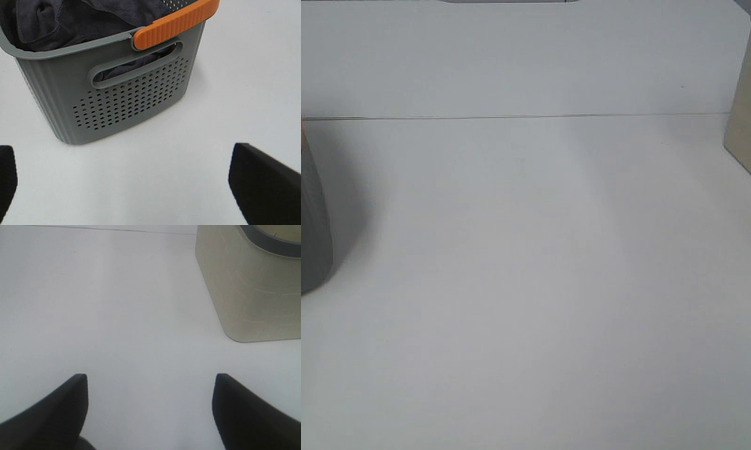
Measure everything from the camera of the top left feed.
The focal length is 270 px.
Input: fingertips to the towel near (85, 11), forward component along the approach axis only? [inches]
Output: 13.6 inches
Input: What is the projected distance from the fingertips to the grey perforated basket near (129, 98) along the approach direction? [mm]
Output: 231 millimetres
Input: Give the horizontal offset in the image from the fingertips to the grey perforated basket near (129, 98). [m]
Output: right: 0.012 metres
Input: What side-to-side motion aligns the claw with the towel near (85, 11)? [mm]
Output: left: 55 millimetres
